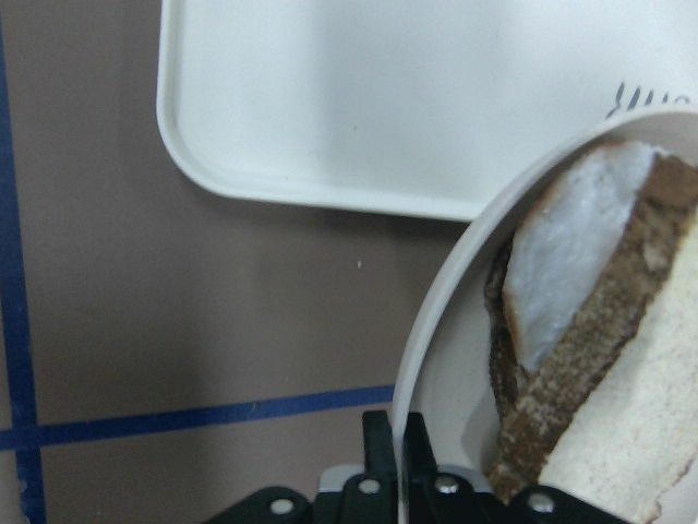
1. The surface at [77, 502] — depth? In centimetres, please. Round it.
It's roughly 24 centimetres from the lens.
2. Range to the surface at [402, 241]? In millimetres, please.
That's 267 millimetres.
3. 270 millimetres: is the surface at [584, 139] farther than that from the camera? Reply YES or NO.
NO
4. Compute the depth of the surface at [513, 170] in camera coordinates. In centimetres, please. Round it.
It's 28 centimetres away.
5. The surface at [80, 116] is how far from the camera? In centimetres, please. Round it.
Approximately 21 centimetres.
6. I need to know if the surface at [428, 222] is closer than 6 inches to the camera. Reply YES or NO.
NO
